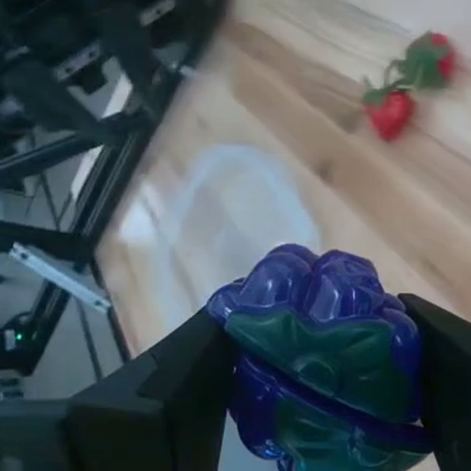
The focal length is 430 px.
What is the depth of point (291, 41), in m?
0.410
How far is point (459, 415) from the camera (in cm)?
7.8
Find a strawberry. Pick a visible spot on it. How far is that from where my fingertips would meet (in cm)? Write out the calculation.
Where the fingertips would meet: pixel (318, 310), depth ≈ 10.9 cm
Strawberry: pixel (389, 105), depth ≈ 29.2 cm
Forward = object depth - fingertip depth = 29.2 - 10.9 = 18.3 cm
Right of the fingertips ≈ 6.7 cm
Down from the fingertips ≈ -10.9 cm
Total distance = √(forward² + right² + down²) = √(18.3² + 6.7² + (-10.9)²) = 22.3 cm
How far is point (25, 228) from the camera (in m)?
0.571
